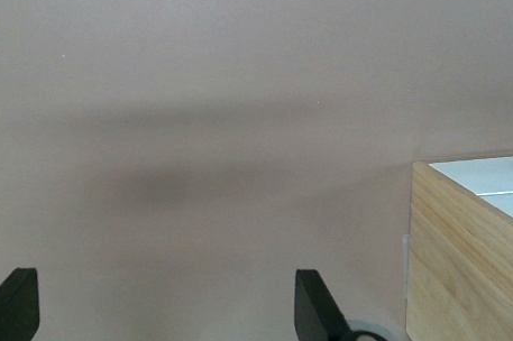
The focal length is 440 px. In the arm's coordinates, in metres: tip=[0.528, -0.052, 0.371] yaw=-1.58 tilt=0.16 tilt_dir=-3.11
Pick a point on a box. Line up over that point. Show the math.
Box: pixel (479, 232)
Where the gripper would land: (184, 88)
Offset right in the picture ≈ 0.296 m
Offset up in the picture ≈ -0.128 m
Picture right, in the arm's axes = (cos(yaw), sin(yaw)) = (cos(-1.58), sin(-1.58)) = (-0.009, -1.000)
Picture up, in the arm's axes = (-sin(yaw), cos(yaw)) = (1.000, -0.009)
Move = offset right × picture right + offset up × picture up = 0.296 × (-0.009, -1.000) + (-0.128) × (1.000, -0.009) = (-0.131, -0.295) m
New position = tip + move = (0.528, -0.052) + (-0.131, -0.295) = (0.397, -0.347) m
Length of the move = √((-0.131)² + (-0.295)²) = 0.323 m
Lined up before the move (within 0.02 m)? 0.323 ≥ 0.02, so no
